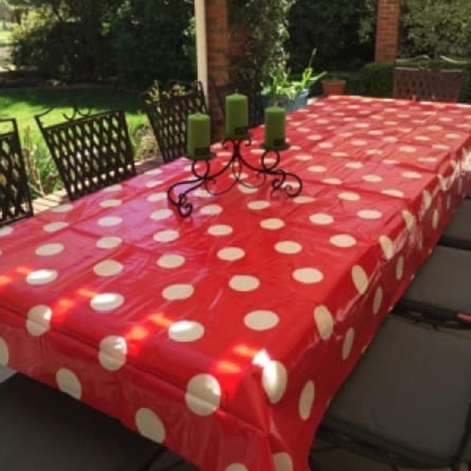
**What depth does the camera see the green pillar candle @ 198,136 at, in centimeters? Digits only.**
265.8

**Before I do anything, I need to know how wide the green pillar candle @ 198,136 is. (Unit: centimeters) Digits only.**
7.0

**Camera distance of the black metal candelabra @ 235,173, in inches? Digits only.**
122.8

